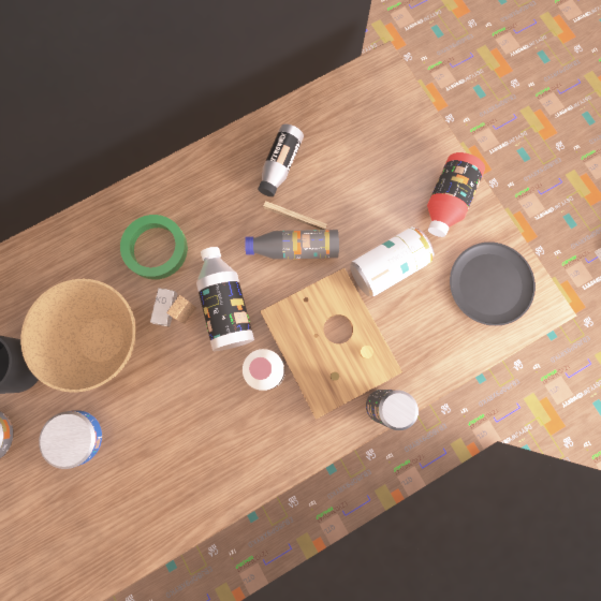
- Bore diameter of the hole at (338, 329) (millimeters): 48 mm
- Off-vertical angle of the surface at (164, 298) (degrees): 90°
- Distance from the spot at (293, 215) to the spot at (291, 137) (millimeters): 129 mm
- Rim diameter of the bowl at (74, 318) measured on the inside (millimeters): 159 mm
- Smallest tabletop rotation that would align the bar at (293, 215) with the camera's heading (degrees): 70°
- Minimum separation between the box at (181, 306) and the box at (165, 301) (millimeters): 7 mm
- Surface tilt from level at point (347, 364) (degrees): 0°
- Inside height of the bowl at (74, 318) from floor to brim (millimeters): 85 mm
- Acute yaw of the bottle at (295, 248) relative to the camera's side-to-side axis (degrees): 1°
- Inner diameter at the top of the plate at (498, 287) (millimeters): 136 mm
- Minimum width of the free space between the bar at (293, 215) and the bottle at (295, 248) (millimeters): 8 mm
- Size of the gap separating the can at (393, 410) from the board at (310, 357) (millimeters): 6 mm
